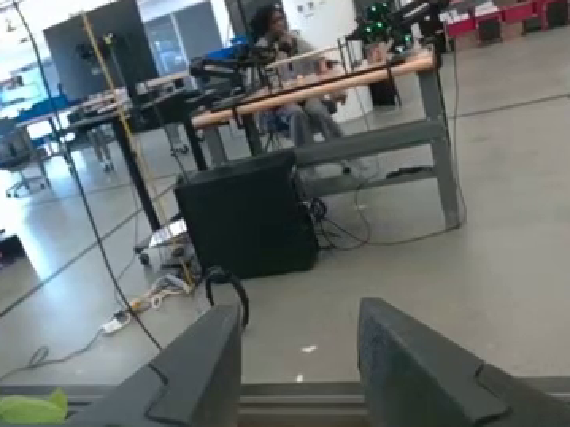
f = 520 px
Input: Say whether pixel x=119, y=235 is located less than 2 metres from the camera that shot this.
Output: nope
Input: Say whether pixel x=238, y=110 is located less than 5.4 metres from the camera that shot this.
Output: yep
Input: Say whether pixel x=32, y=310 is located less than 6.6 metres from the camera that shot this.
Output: yep
